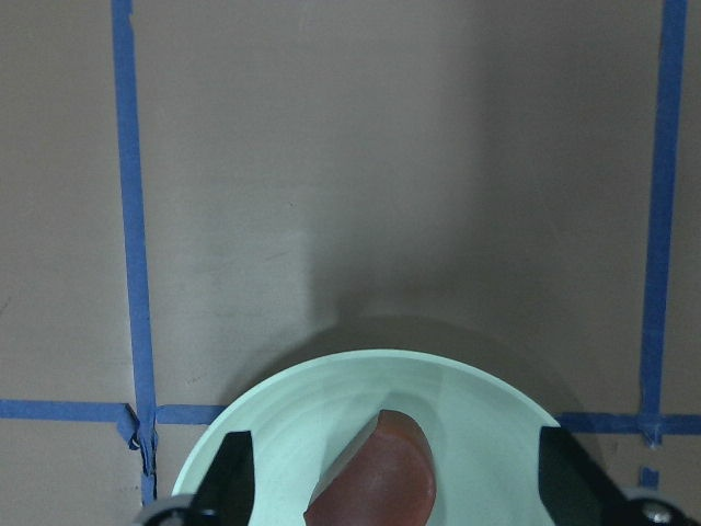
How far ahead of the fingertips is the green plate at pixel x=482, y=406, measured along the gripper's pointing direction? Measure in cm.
6.4

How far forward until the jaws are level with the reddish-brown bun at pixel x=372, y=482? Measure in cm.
3.7

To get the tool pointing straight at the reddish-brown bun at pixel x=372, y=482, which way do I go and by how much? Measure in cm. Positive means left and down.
(+0.5, +3.3)

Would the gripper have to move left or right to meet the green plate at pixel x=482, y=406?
right

